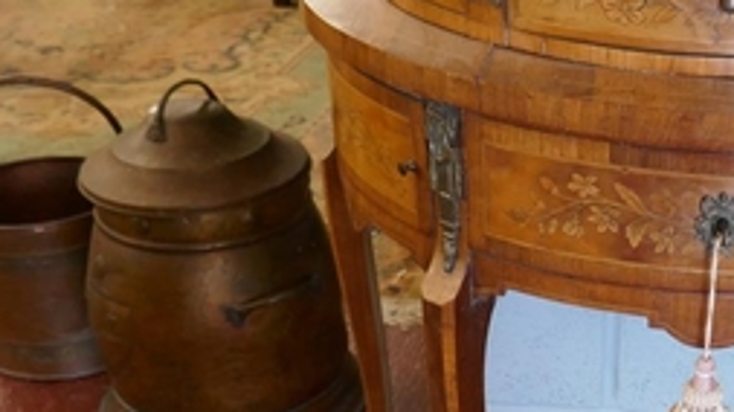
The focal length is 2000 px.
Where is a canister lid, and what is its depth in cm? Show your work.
Location: (192, 158)
Edges: (79, 172), (303, 149)
Span in pixels = √((303 − 79)² + (172 − 149)²) = 225 px
Actual span ≈ 25.7 cm
Distance from the camera = focal length × actual span ÷ span in pixels = 2000 × 25.7 ÷ 225 = 228.4 cm
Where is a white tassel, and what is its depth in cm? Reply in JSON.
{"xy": [703, 390], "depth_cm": 172.8}
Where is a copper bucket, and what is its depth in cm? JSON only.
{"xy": [24, 250], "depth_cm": 244.3}
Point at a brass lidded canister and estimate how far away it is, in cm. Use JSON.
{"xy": [213, 291], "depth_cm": 228.4}
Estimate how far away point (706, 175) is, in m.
1.59
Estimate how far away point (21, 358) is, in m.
2.55
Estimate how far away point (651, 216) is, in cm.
161.5
